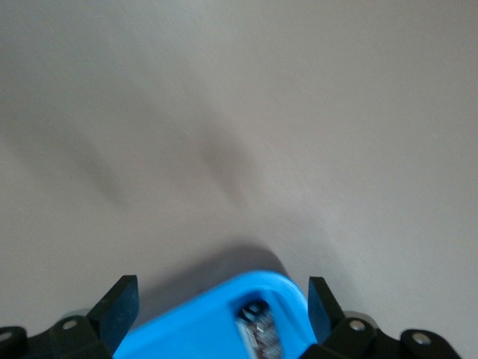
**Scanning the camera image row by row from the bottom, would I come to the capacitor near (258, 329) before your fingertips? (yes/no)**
yes

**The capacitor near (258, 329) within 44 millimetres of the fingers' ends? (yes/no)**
no

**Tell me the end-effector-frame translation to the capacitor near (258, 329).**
right 23 millimetres; down 57 millimetres; forward 55 millimetres

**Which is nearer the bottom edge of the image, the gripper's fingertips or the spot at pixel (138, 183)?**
the gripper's fingertips

